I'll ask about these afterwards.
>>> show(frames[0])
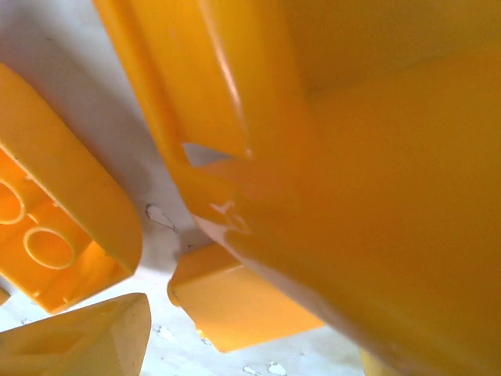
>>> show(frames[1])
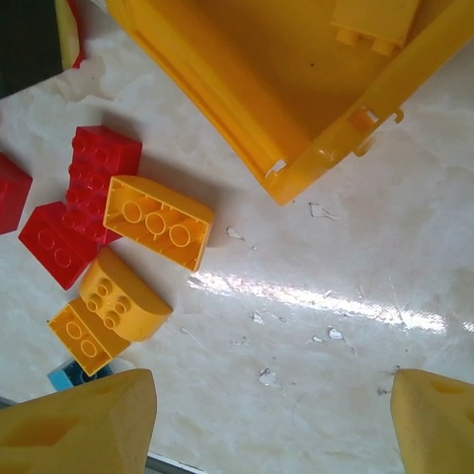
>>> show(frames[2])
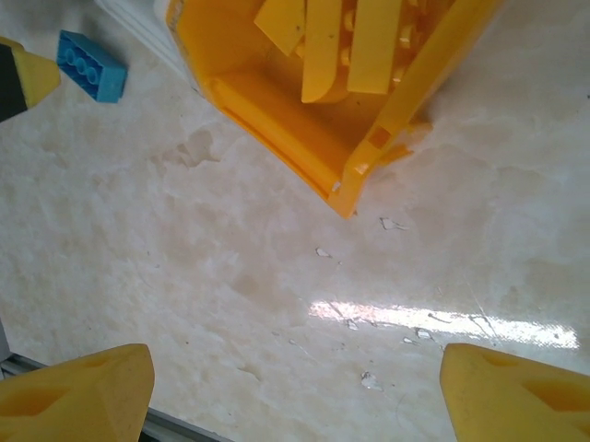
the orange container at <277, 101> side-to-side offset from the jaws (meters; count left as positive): 0.011
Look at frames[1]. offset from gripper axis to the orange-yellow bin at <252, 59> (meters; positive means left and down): 0.010, -0.070
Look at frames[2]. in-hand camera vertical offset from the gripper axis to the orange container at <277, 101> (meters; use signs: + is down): -0.045
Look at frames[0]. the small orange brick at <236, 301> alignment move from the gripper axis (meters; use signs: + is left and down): 0.005, -0.007
